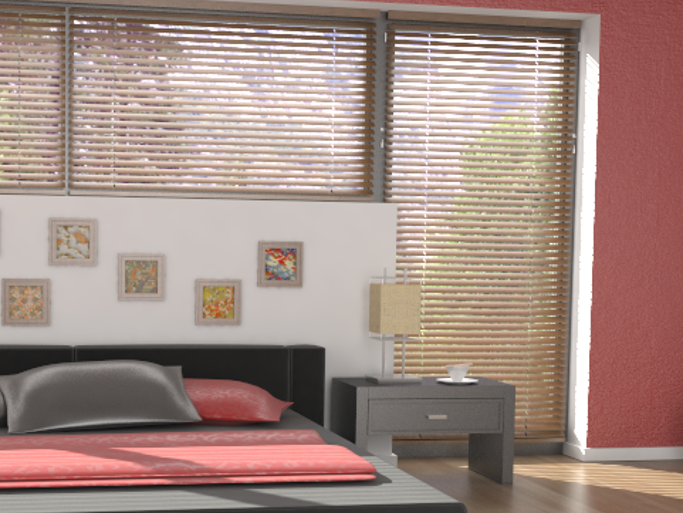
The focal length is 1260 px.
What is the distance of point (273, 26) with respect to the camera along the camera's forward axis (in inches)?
230

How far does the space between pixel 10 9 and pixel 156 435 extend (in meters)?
2.31

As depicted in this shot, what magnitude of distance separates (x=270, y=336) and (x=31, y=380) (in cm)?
127

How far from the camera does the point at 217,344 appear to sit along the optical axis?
537 centimetres

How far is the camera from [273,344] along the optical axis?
5560mm

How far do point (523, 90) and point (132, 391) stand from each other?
2.61 meters

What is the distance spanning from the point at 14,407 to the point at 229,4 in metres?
2.20

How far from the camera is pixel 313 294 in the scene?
18.4 feet

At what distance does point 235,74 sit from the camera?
5.78 m

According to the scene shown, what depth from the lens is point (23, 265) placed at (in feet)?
17.3

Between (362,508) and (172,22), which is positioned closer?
(362,508)

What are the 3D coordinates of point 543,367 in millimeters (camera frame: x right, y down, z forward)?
(981, 544, 6216)

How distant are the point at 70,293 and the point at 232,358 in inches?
29.5

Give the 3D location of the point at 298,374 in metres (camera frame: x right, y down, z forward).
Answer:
(-0.18, 0.51, 5.40)

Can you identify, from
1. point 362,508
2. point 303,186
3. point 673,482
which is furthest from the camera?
point 303,186

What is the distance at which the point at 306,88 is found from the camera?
232 inches

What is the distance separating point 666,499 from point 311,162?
7.07 ft

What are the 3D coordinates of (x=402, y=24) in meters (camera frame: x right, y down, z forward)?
(0.28, -1.08, 6.02)

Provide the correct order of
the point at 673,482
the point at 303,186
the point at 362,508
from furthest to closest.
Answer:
the point at 303,186, the point at 673,482, the point at 362,508

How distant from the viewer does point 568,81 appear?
6.21 meters

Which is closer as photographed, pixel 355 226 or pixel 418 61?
pixel 355 226

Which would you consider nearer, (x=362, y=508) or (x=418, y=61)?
(x=362, y=508)

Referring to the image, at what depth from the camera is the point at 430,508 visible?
3330 millimetres
